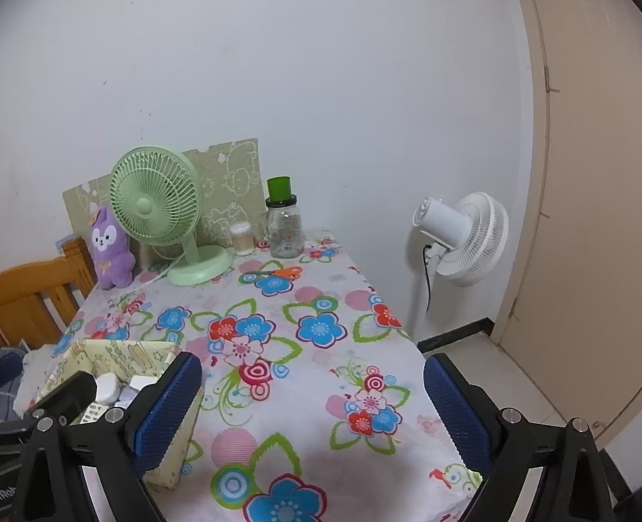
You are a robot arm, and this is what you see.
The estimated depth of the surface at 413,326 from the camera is 1121 mm.
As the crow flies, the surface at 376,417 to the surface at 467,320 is 1160 mm.
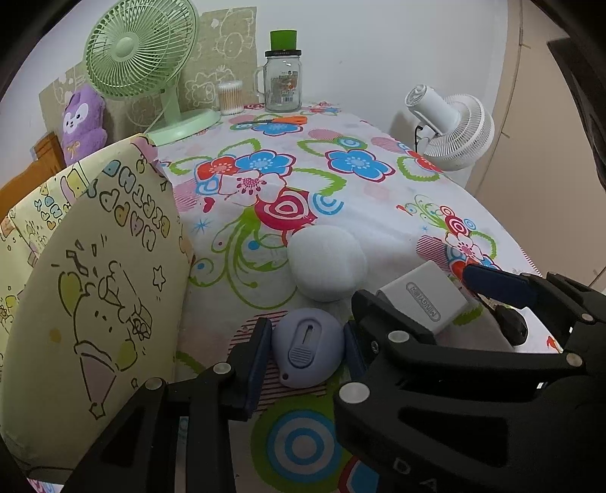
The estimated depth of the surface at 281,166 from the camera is 243 mm.
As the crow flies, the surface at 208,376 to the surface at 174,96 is 494 mm.
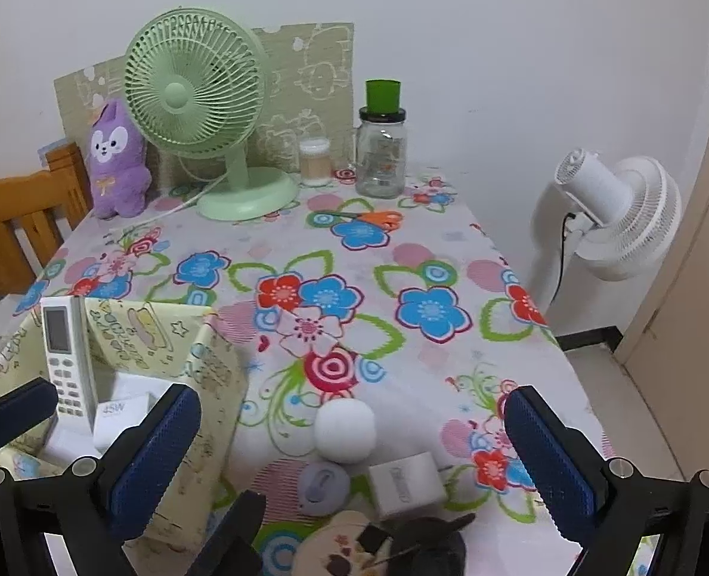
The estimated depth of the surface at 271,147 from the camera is 643 mm.
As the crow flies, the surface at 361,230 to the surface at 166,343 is 315 mm.
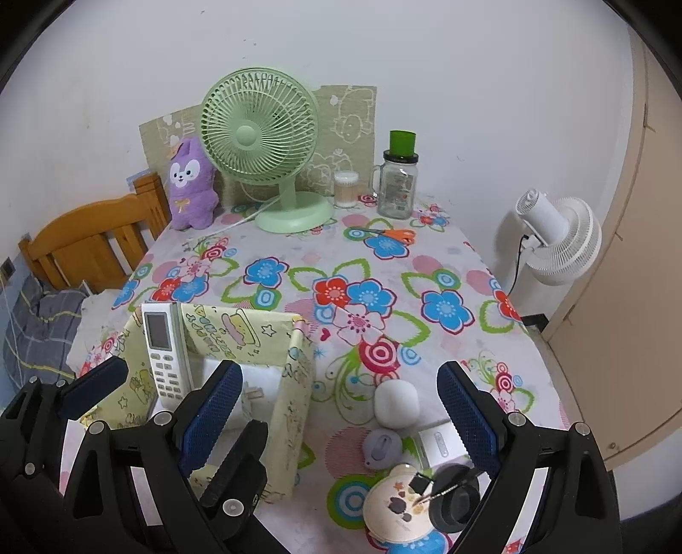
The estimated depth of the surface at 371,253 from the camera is 450 mm.
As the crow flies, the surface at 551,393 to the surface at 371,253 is 364 mm.
